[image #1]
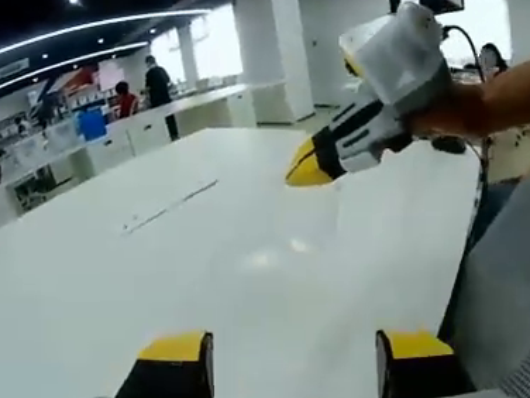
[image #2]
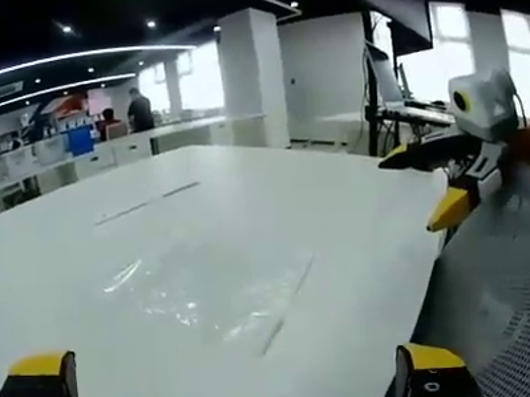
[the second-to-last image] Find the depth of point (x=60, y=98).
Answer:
Its depth is about 448.2 cm.
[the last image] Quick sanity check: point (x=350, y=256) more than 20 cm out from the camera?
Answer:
yep
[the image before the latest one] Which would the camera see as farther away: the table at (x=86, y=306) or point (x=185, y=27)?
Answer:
Point (x=185, y=27), by depth.
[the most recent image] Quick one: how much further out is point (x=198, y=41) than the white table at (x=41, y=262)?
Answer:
It's 464.7 cm farther away.
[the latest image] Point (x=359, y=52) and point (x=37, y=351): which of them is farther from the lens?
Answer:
That's point (x=359, y=52).
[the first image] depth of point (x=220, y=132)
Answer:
Roughly 133.1 cm from the viewpoint.
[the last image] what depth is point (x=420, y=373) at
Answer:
Maybe 7.3 cm.
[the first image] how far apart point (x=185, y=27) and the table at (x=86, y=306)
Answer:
It comes to 602.4 cm.
